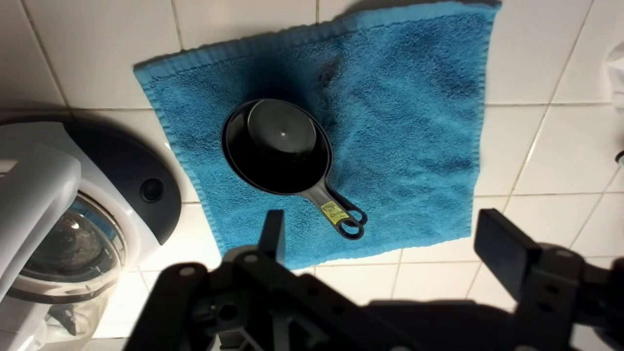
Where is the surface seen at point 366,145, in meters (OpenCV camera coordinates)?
(0.051, -0.032, 0.347)

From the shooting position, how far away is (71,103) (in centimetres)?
31.9

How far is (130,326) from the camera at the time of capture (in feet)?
1.72

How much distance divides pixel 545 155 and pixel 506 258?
0.29m

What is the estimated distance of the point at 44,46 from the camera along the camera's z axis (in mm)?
290

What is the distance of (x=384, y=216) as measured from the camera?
40.2 cm

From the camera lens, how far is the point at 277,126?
0.33 m

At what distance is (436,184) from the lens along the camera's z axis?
0.38m

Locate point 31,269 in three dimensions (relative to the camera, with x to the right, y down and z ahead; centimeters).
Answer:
(-26.6, 8.6, 33.7)

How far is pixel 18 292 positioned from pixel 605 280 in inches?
17.18

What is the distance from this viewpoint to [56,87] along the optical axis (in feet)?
1.02

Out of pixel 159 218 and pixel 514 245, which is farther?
pixel 159 218

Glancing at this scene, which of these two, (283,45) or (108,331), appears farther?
(108,331)

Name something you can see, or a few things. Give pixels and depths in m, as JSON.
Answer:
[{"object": "towel", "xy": [409, 136], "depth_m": 0.343}]

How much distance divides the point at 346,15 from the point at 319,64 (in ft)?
0.14

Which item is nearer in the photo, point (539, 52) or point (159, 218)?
point (539, 52)

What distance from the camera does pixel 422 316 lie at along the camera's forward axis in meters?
0.09

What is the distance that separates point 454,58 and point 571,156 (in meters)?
0.18
